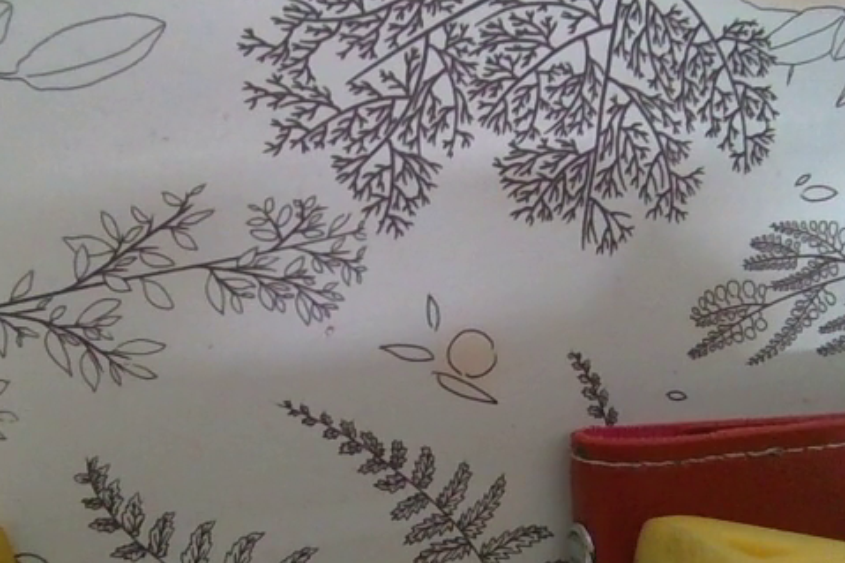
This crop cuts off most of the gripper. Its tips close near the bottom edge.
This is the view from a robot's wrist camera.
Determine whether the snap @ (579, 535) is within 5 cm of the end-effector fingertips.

yes

